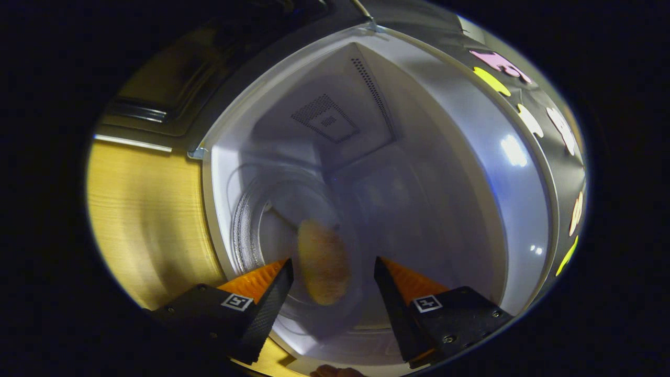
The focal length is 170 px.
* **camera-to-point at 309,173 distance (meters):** 0.289
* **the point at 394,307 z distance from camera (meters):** 0.075
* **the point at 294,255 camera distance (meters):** 0.173
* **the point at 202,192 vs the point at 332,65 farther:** point at 202,192
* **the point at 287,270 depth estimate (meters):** 0.127
